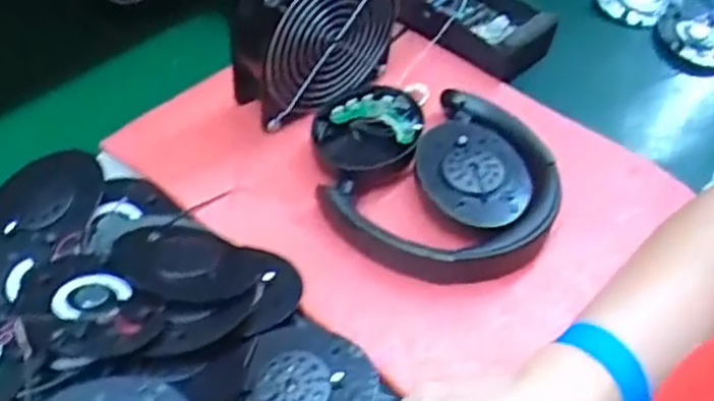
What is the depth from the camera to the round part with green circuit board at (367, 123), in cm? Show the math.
Opposite edges: (311, 126), (423, 126)
True size parallel to the image plane ≈ 7.8 cm
Size in the image = 423 - 311 = 112 px
Focal length ≈ 720 px
Depth = focal length * true size / size in the image = 720 * 7.8 / 112 = 50.1 cm
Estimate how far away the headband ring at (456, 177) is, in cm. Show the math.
Opposite edges: (375, 260), (537, 135)
True size parallel to the image plane ≈ 13.4 cm
Size in the image = sqrt((537 - 375)^2 + (260 - 135)^2) = 205 px
Depth = focal length * true size / size in the image = 720 * 13.4 / 205 = 47.1 cm
